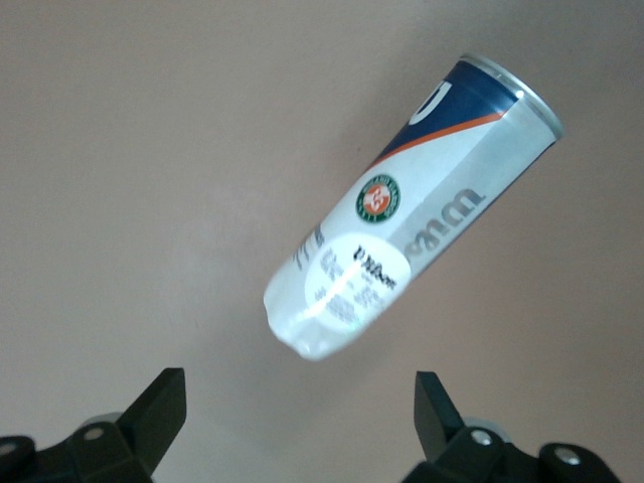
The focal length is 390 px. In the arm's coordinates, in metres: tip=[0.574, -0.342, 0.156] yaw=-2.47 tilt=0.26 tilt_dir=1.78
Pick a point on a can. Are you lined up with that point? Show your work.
Can: at (484, 126)
Going straight down, the gripper lands at: (322, 311)
Error right in the image ≈ 0.081 m
Error up in the image ≈ 0.105 m
Image right, in the arm's axes = (cos(yaw), sin(yaw)) = (cos(-2.47), sin(-2.47)) = (-0.783, -0.622)
Image up, in the arm's axes = (-sin(yaw), cos(yaw)) = (0.622, -0.783)
Move = error right · image right + error up · image up = 0.081 · (-0.783, -0.622) + 0.105 · (0.622, -0.783) = (0.002, -0.133) m
New position = tip + move = (0.574, -0.342) + (0.002, -0.133) = (0.576, -0.475) m
Length of the move = √(0.002² + (-0.133)²) = 0.133 m
Lined up (within 0.02 m)? 0.133 ≥ 0.02, so no
